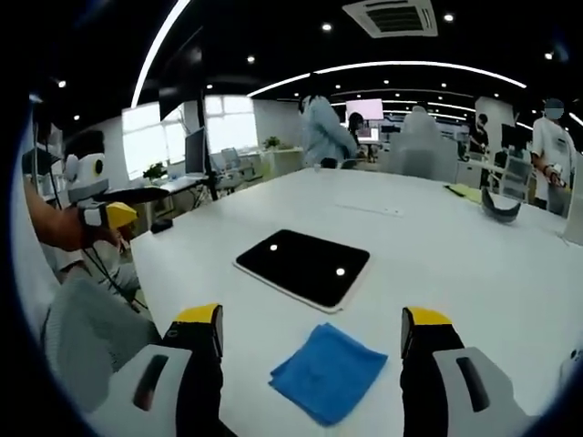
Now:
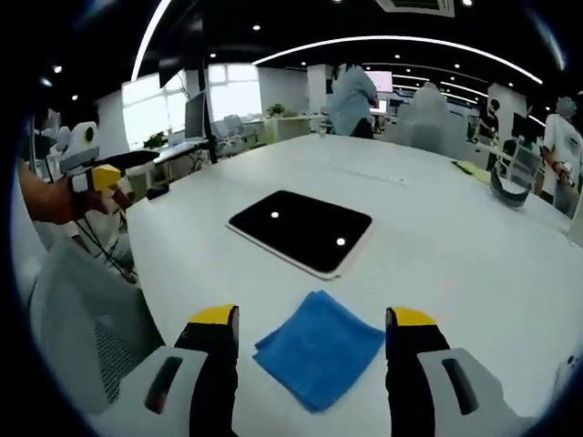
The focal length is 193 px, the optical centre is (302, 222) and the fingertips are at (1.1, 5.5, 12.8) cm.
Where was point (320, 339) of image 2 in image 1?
[328, 365]
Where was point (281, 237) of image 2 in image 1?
[287, 275]
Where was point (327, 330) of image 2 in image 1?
[334, 358]
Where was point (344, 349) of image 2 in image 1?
[350, 372]
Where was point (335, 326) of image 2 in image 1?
[341, 353]
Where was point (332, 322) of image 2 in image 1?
[338, 350]
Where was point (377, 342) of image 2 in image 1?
[380, 363]
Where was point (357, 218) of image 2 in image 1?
[356, 255]
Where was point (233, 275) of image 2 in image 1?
[243, 311]
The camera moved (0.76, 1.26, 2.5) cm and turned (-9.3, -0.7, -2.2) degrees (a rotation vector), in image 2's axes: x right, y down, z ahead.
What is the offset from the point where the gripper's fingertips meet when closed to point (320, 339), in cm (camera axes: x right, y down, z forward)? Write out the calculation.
In image 1: (328, 365)
Lens distortion: too large to triangulate
Depth by eye ≈ 16.1 cm
Right of the camera ≈ 1.7 cm
Down from the camera ≈ 11.4 cm
Offset = (right, down, depth) − fingertips = (1.7, 11.4, 16.1) − (1.1, 5.5, 12.8) = (0.6, 5.9, 3.3) cm
Between the fingers? no
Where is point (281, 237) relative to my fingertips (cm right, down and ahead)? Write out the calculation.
In image 1: (287, 275)
Lens distortion: small
Without the rotation = (287, 275) rotated by (9.3, 0.7, 2.2) degrees = (288, 242)
Disparity in x = 288 − 281 = 7 px, too small to triangulate
Depth by eye ≈ 30.1 cm
Right of the camera = (x − centre x) × depth / focal length = (281 − 302) × 30.1 / 193 = -3.3 cm
Down from the camera = (y − centre y) × depth / focal length = (237 − 222) × 30.1 / 193 = 2.3 cm
Offset = (right, down, depth) − fingertips = (-3.3, 2.3, 30.1) − (1.1, 5.5, 12.8) = (-4.4, -3.2, 17.3) cm
Between the fingers? no
